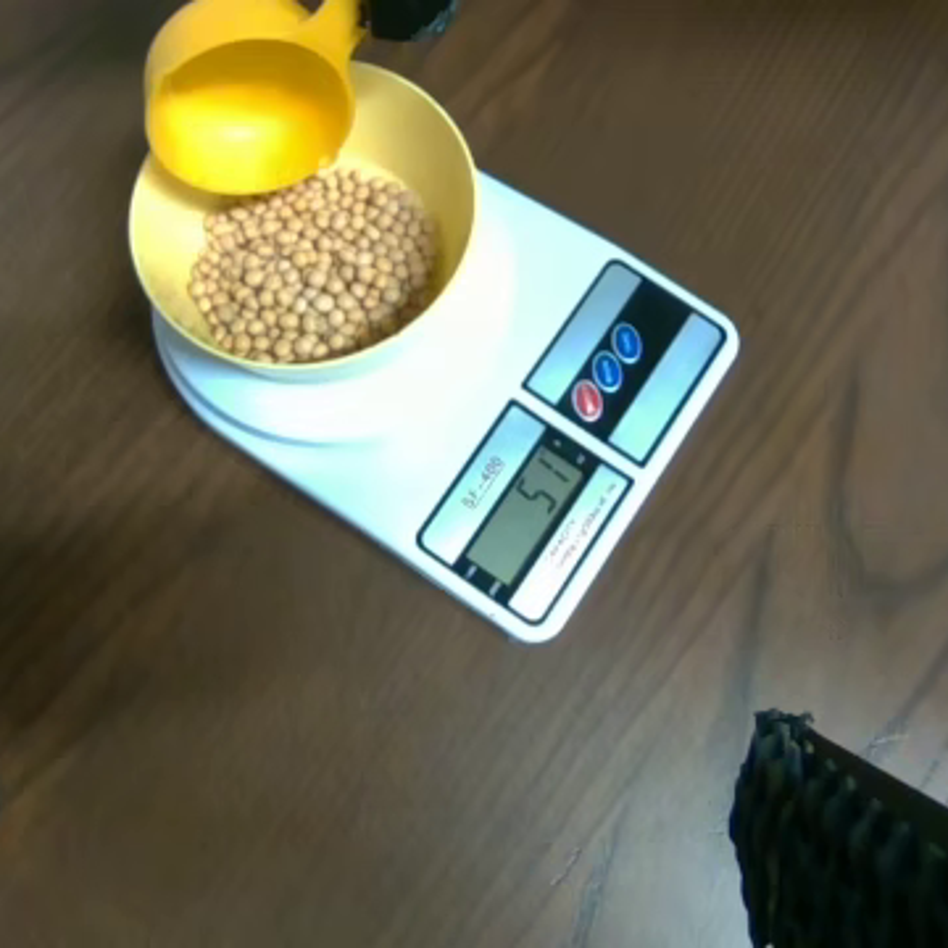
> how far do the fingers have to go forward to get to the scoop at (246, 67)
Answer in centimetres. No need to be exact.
22 cm
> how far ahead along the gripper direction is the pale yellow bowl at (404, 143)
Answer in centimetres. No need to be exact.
27 cm
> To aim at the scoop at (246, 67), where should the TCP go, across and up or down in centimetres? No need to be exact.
left 4 cm and up 7 cm
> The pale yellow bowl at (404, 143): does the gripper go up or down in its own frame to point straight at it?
up
